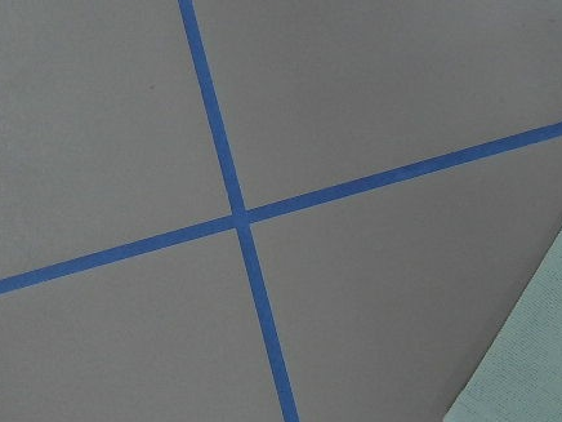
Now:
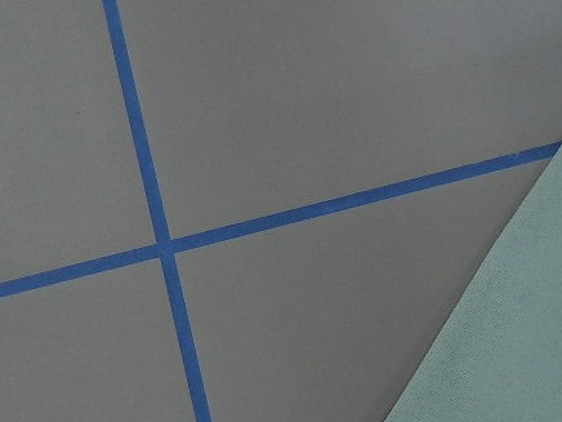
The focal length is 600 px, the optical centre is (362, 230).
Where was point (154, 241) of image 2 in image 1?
[229, 212]
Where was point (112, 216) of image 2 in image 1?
[189, 188]
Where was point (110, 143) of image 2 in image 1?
[183, 117]
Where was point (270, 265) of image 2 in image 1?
[343, 233]
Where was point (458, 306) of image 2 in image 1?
[537, 272]
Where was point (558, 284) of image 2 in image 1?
out of view
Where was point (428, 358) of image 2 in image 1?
[507, 325]
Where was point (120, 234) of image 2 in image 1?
[197, 205]
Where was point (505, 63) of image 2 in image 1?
out of view
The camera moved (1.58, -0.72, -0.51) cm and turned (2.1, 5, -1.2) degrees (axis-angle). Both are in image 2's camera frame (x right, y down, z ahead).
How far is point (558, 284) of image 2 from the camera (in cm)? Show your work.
Match in image 1: out of view, so can't triangulate
Estimated depth ≈ 43.5 cm
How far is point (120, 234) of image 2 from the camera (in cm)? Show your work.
Match in image 1: (197, 205)
Lens distortion: small
With the camera's turn undone = (197, 205) rotated by (-2.1, -5, 1.2) degrees = (140, 223)
Parallax in x = 140 − 120 = 20 px
Pixels from centre = 140 − 362 = -222 px
Depth = (focal length × move right − pixels from centre × move ahead) / parallax = (600 × 1.58 − (-222) × (-0.51)) / 20 = (948 − 113.22) / 20 = 834.78 / 20 = 41.7 cm
